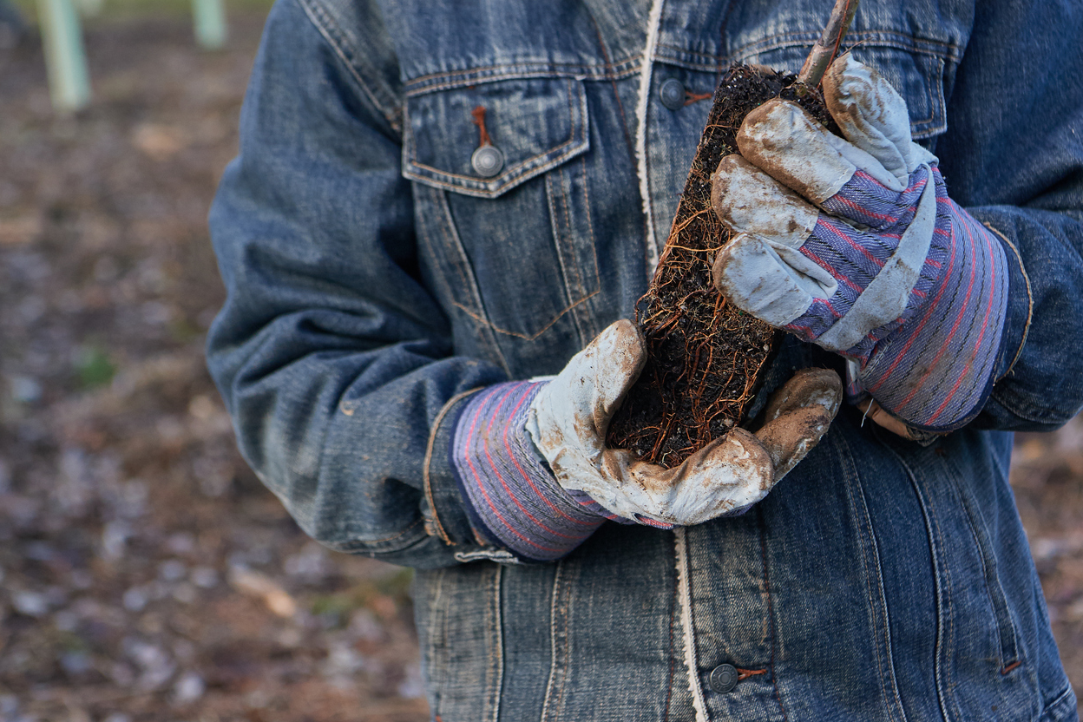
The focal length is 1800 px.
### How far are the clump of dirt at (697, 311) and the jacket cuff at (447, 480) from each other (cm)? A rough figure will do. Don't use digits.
eighteen centimetres

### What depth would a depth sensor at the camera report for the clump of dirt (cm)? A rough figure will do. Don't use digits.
one hundred six centimetres

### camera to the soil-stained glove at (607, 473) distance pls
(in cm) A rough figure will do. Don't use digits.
one hundred three centimetres

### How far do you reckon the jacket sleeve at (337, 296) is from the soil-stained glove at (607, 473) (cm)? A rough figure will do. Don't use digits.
twenty-three centimetres

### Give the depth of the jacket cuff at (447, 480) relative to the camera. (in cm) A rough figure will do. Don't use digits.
one hundred nine centimetres

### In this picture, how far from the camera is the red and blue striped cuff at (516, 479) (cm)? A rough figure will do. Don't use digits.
one hundred six centimetres

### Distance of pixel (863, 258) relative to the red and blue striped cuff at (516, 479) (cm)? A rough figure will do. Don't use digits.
twenty-five centimetres

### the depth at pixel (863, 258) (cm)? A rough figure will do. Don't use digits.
ninety-eight centimetres

